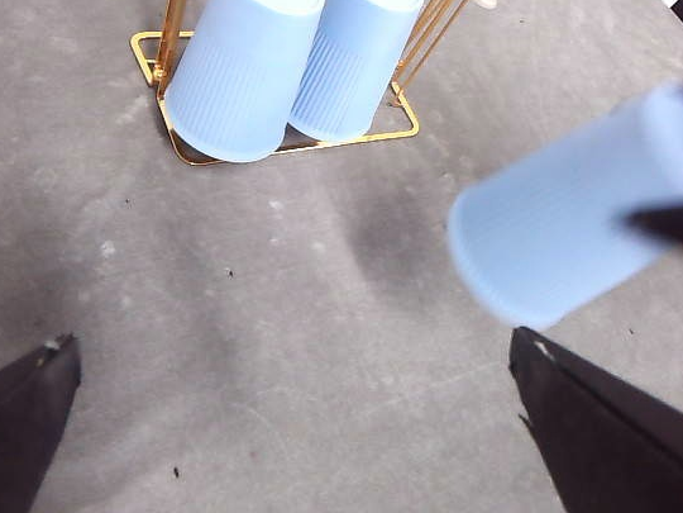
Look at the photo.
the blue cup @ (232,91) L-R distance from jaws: Left by 3.8 cm
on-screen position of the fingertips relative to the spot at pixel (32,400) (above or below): Above
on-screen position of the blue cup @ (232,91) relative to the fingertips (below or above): Above
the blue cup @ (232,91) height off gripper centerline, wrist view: Up by 1.9 cm
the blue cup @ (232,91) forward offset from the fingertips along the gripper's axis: 23.0 cm
